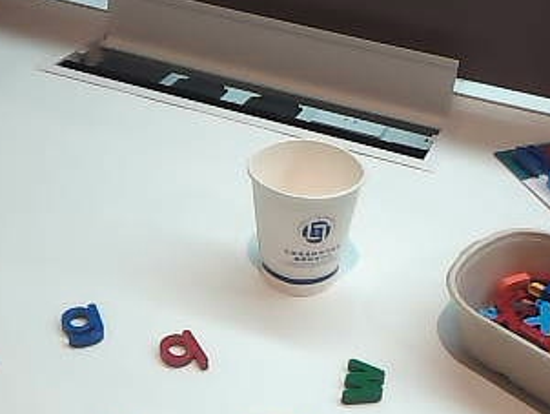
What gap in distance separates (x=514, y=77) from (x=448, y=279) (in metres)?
0.342

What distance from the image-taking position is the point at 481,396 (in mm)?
481

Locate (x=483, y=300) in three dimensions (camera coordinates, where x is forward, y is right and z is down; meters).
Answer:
(0.532, 0.136, 0.061)

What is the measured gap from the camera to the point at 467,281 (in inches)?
20.23

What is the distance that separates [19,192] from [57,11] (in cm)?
35.3

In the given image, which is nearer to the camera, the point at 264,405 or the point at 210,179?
the point at 264,405

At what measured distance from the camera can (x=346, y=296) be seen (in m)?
0.553

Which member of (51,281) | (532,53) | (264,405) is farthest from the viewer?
(532,53)

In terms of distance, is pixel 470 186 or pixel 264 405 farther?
pixel 470 186

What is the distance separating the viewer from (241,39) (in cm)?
82.1

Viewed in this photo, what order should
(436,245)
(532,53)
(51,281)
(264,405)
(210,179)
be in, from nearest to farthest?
1. (264,405)
2. (51,281)
3. (436,245)
4. (210,179)
5. (532,53)

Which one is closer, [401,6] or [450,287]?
[450,287]

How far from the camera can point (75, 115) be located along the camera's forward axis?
0.739 meters

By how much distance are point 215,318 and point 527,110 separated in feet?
1.362

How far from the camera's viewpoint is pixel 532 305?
52.6 cm

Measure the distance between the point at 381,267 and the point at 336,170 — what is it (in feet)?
0.277

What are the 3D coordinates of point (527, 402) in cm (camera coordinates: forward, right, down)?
(47.9, 14.9, 11.5)

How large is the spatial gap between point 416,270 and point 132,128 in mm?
289

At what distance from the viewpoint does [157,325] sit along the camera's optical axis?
524 mm

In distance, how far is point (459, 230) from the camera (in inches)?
24.41

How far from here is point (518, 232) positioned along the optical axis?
1.763 feet

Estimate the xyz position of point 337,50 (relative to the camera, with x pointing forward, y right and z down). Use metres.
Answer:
(0.785, 0.060, -0.148)

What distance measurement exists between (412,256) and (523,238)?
3.37 inches
